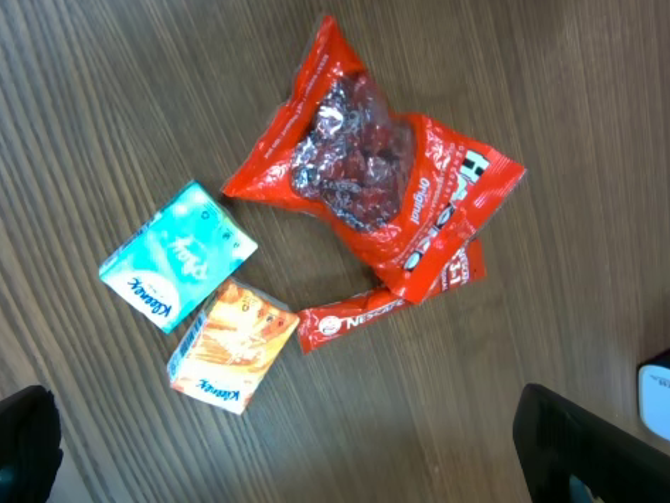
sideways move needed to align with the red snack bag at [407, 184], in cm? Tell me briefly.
Best guess: 7 centimetres right.
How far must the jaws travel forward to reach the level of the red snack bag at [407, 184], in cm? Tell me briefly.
The red snack bag at [407, 184]: 19 centimetres.
